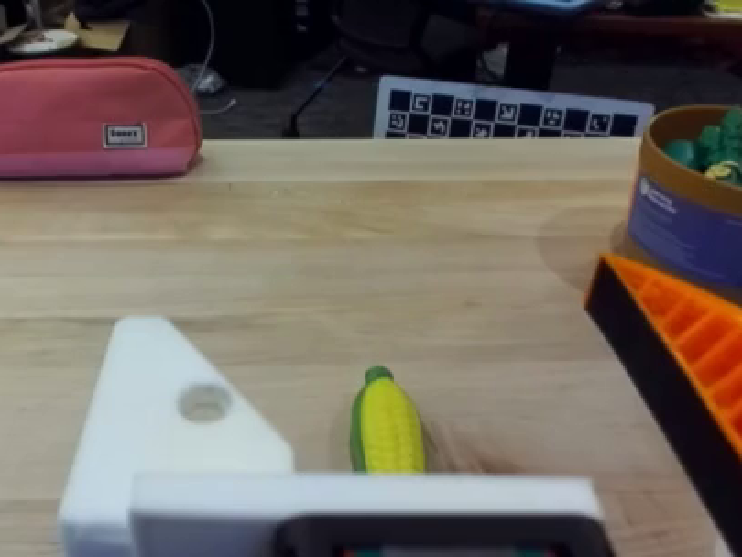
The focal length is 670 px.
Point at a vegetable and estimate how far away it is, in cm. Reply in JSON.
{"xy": [387, 422], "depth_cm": 32.7}
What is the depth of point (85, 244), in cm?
51.7
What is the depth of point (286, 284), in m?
0.475
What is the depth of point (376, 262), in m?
0.498
